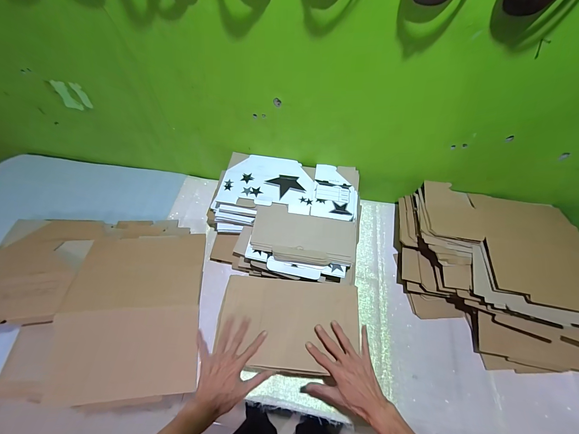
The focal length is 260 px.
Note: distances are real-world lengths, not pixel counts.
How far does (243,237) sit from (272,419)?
0.994 metres

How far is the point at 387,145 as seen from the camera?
0.696 meters

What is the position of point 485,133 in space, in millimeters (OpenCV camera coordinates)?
(466, -199, 609)

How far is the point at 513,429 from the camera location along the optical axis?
1.903 feet

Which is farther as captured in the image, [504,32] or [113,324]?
[113,324]

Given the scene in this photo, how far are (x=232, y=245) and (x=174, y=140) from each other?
39.4 cm

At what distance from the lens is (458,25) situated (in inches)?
17.49

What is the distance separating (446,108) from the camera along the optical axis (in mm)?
575

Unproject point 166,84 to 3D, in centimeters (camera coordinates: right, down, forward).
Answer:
(-30.7, -33.2, 64.1)

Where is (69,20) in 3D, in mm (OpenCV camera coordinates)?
(-482, -431, 561)

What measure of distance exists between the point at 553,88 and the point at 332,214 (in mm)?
508

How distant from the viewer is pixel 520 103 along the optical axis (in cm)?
53.8

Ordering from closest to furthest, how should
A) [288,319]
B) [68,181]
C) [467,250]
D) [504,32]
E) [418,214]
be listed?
[504,32] < [288,319] < [467,250] < [418,214] < [68,181]

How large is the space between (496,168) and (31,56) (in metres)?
1.286

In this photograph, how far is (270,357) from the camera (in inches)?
21.99

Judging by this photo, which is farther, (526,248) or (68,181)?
(68,181)

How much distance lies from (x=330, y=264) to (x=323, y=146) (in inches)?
13.11

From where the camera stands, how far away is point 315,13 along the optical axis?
0.461 meters

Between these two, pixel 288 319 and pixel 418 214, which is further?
pixel 418 214

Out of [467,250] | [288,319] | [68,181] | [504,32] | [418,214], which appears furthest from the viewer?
[68,181]

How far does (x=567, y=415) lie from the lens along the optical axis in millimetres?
588

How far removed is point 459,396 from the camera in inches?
23.99

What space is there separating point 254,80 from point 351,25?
231 millimetres
